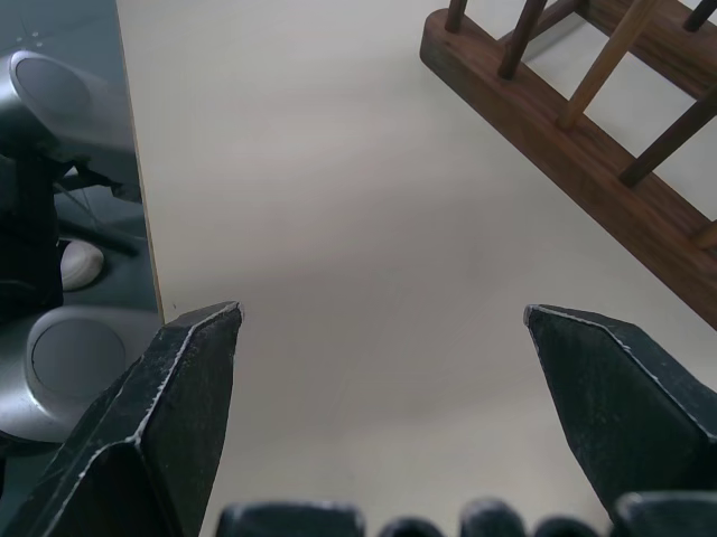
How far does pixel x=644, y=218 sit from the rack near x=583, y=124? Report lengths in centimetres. 5.4
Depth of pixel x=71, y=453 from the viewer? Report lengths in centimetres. 5.5
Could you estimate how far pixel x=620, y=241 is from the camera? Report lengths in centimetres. 20.3
